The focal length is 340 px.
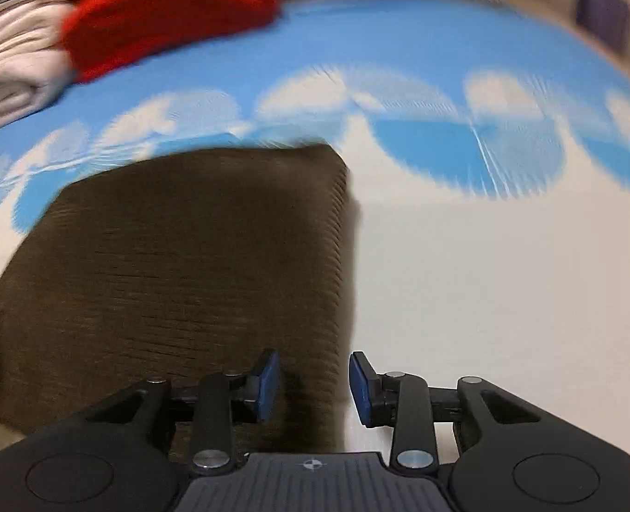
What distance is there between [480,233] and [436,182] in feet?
0.266

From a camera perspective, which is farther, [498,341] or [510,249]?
[510,249]

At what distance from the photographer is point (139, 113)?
56.6 cm

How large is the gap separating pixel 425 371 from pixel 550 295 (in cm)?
14.1

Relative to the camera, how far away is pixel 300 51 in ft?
2.071

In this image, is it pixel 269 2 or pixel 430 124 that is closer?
pixel 430 124

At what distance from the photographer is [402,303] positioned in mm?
271

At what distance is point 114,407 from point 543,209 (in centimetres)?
39.9

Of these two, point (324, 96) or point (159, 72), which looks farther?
point (159, 72)

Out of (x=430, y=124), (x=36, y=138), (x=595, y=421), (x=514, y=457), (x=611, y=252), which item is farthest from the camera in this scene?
(x=36, y=138)

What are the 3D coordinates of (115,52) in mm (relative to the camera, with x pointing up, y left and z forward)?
(576, 554, 728)

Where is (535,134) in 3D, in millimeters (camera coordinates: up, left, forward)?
(181, -317, 406)

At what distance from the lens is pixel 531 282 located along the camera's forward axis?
26.6 cm

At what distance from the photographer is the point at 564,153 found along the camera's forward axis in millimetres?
376

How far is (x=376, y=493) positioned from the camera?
47 mm

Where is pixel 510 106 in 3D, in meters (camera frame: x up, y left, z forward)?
(0.243, -0.309, 0.452)

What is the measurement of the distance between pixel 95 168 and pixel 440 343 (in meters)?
0.551

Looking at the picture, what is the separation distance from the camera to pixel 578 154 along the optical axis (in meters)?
0.374

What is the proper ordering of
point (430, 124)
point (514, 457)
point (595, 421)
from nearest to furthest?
point (514, 457) < point (595, 421) < point (430, 124)

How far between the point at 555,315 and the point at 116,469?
312mm

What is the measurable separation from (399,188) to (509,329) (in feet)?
0.610

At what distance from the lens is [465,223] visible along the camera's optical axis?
31.6 cm

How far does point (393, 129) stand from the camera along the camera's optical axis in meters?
0.427
